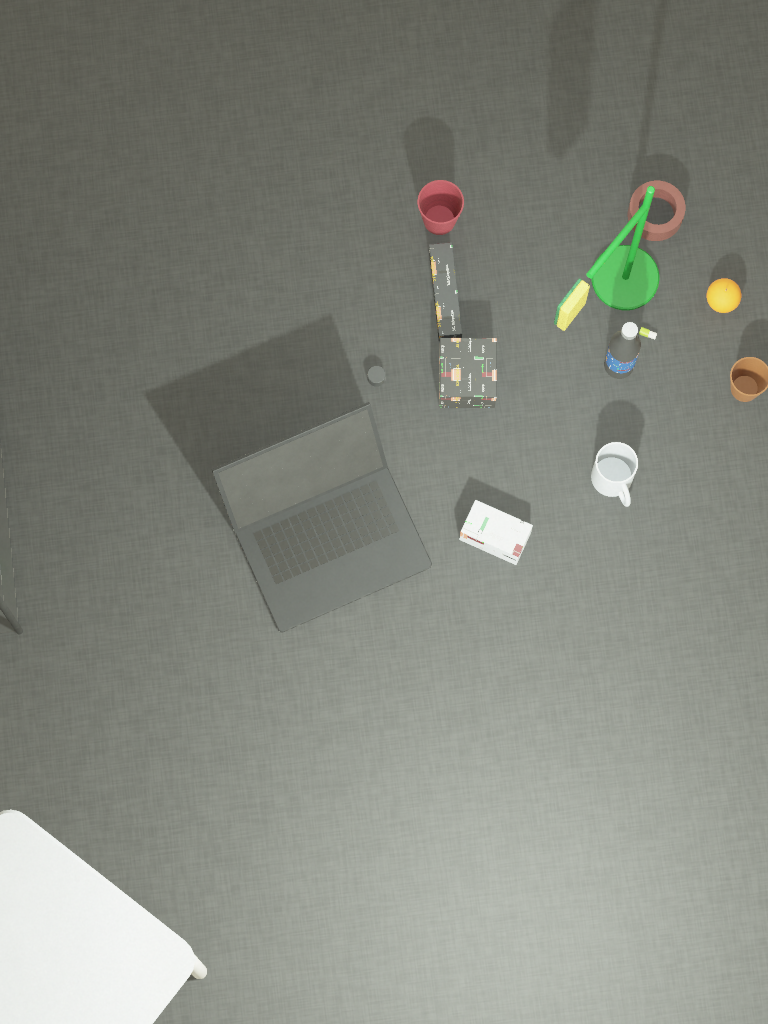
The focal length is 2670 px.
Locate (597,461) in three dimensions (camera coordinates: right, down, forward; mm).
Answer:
(418, -99, 5225)

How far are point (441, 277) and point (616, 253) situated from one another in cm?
35.7

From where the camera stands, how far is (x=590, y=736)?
513.1cm

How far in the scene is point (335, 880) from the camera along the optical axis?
506.4cm

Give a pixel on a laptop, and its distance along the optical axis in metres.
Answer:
(321, 518), 5.215 metres

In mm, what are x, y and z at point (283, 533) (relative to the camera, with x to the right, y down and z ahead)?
(-196, 42, 5208)

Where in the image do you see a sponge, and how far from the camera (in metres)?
[571, 304], 4.922 metres

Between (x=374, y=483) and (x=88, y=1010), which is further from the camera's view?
(x=374, y=483)

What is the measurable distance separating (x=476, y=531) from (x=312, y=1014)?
0.97 metres

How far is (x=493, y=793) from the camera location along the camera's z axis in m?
5.10

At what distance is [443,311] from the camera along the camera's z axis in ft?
17.35

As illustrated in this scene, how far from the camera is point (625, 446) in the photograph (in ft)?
16.92

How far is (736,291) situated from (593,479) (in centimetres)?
47.5

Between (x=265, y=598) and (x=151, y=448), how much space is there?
381 millimetres

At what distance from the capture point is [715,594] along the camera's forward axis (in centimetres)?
519.7

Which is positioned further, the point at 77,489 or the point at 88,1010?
the point at 77,489

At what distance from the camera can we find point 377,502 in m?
5.22

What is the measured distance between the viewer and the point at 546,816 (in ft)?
16.71
